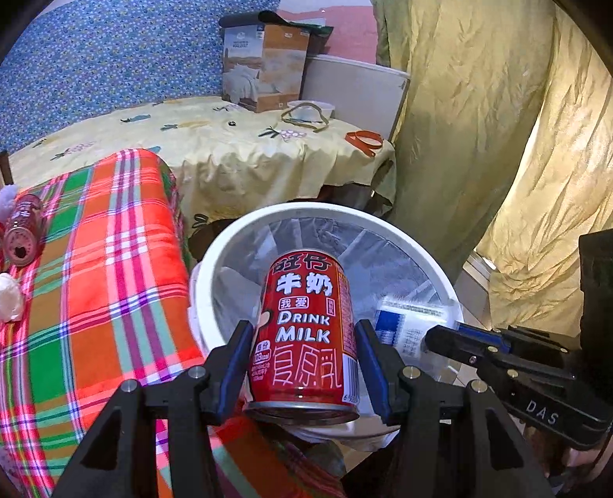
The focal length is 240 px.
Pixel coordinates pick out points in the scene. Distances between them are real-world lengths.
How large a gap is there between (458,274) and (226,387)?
1.120 meters

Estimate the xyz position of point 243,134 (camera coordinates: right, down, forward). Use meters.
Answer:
(-0.192, -0.359, 0.675)

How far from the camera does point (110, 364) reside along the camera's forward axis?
0.102 meters

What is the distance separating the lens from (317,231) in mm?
295

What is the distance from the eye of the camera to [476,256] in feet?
3.211

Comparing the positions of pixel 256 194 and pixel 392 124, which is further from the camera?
pixel 392 124

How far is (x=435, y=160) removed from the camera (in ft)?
2.565

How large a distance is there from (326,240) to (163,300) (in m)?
0.206

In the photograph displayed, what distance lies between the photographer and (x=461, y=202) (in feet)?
2.450

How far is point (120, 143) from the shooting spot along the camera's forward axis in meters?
0.560

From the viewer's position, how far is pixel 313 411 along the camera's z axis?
7.5cm

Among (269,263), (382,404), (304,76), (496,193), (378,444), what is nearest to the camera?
(382,404)

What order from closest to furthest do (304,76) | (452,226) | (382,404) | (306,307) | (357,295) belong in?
(382,404) < (306,307) < (357,295) < (452,226) < (304,76)

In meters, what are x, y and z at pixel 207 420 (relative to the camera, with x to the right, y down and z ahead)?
(-0.031, 0.054, 0.058)

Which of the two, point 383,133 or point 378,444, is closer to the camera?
point 378,444

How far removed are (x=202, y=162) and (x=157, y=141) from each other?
236 millimetres

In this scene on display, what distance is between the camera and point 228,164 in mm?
556

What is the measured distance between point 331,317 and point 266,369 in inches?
1.37

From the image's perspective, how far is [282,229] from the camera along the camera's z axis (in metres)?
0.272

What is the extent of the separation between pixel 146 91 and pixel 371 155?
4.056ft

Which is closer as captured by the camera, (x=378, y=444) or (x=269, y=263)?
(x=378, y=444)

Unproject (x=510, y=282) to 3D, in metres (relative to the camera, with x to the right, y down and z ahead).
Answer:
(0.871, 0.127, 0.749)

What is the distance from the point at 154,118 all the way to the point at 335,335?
1161mm
